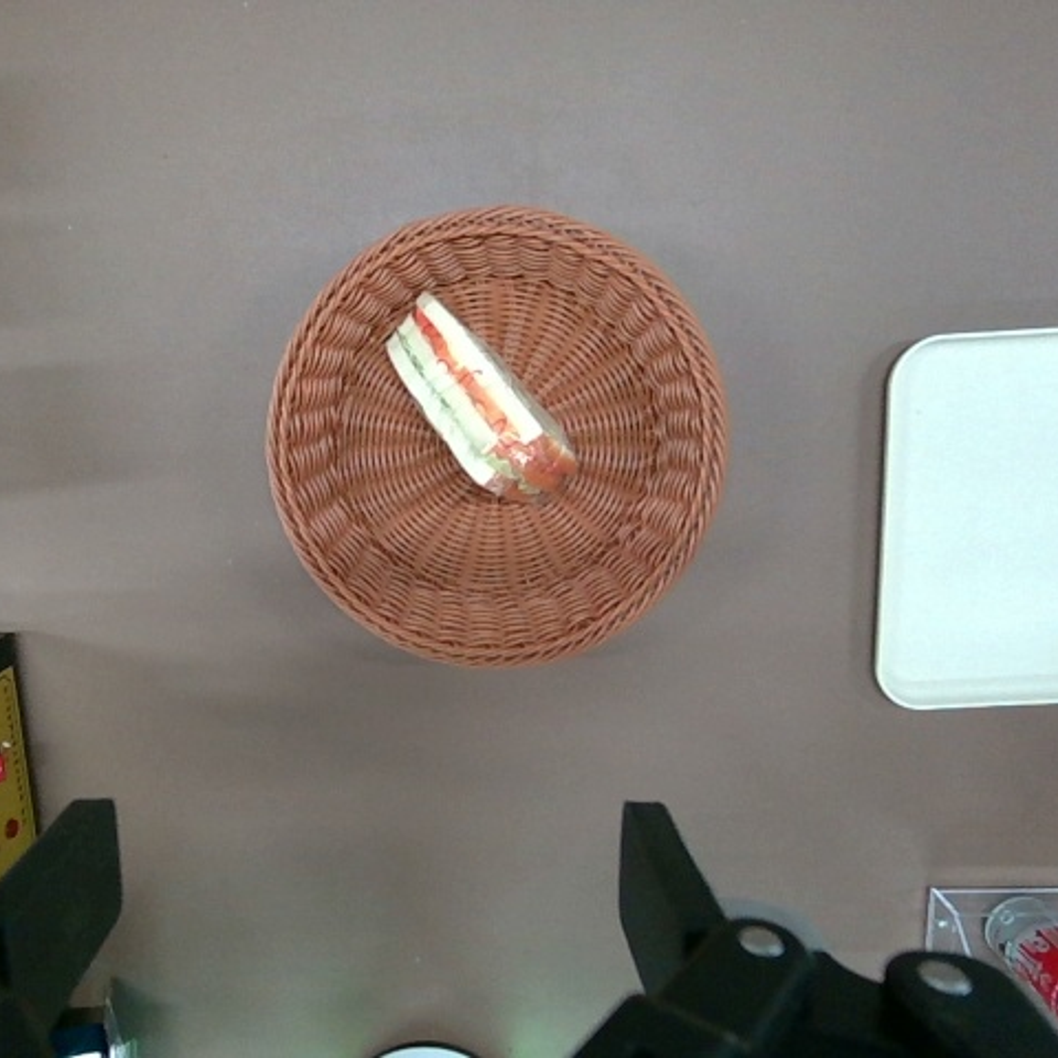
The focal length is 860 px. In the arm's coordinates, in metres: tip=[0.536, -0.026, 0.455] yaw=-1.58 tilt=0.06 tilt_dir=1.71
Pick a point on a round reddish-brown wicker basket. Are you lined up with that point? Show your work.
Round reddish-brown wicker basket: at (470, 578)
Where the gripper would land: (455, 505)
Error right in the picture ≈ 0.010 m
Error up in the picture ≈ -0.053 m
Picture right, in the arm's axes = (cos(yaw), sin(yaw)) = (cos(-1.58), sin(-1.58)) = (-0.009, -1.000)
Picture up, in the arm's axes = (-sin(yaw), cos(yaw)) = (1.000, -0.009)
Move = error right × picture right + error up × picture up = 0.010 × (-0.009, -1.000) + (-0.053) × (1.000, -0.009) = (-0.053, -0.010) m
New position = tip + move = (0.536, -0.026) + (-0.053, -0.010) = (0.483, -0.036) m
Distance to move = √((-0.053)² + (-0.010)²) = 0.054 m
Lined up (within 0.02 m)? 0.054 ≥ 0.02, so no
